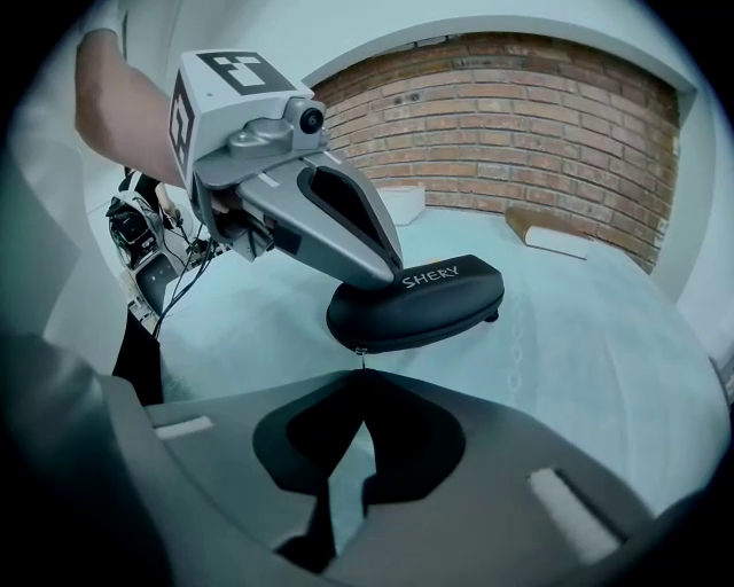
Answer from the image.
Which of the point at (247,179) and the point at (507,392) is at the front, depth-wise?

The point at (247,179) is closer to the camera.

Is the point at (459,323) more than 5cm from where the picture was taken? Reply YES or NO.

YES

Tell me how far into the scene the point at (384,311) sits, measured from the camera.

Close to 11.1cm.

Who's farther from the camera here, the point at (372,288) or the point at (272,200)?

It would be the point at (372,288).

